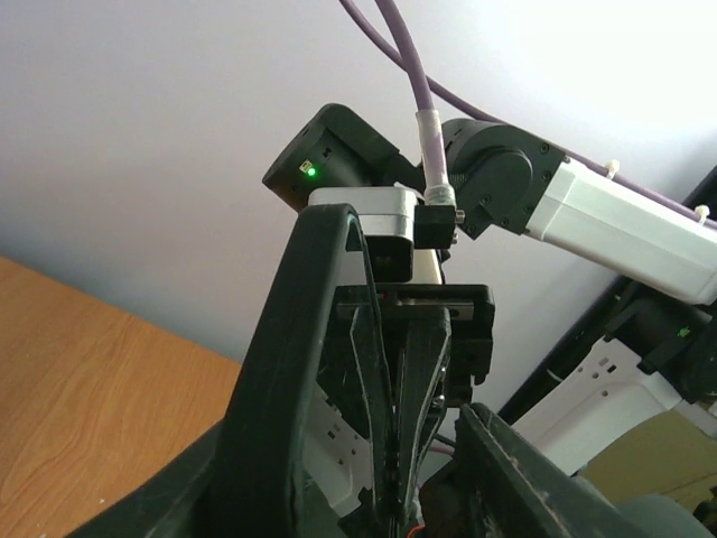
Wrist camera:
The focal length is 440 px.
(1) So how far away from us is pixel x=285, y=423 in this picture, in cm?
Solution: approx. 6.2 cm
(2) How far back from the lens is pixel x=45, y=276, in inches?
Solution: approx. 21.9 in
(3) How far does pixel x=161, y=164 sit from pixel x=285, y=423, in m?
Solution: approx. 0.591 m
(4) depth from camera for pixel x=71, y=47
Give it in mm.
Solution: approx. 515 mm
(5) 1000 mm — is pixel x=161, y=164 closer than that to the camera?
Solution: yes
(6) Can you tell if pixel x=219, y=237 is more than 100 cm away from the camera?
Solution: no
